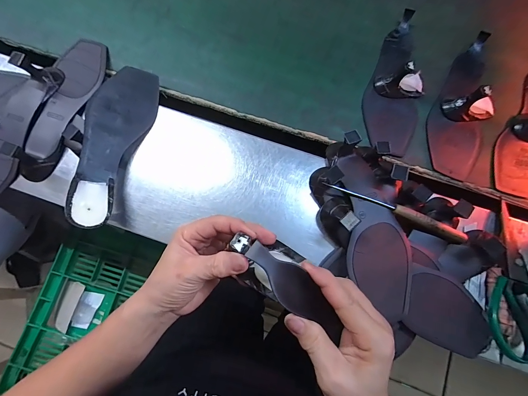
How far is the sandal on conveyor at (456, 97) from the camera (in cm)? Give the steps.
Edge pixels: (490, 33), (438, 172)
True size ≈ 23.7 cm
Apparent size = √((490 − 438)² + (172 − 33)²) = 148 px
Focal length ≈ 270 px
Depth = focal length × true size / apparent size = 270 × 23.7 / 148 = 43.2 cm
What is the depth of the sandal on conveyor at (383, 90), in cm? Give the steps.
Edge pixels: (409, 8), (383, 142)
True size ≈ 22.1 cm
Apparent size = √((409 − 383)² + (142 − 8)²) = 136 px
Depth = focal length × true size / apparent size = 270 × 22.1 / 136 = 43.9 cm
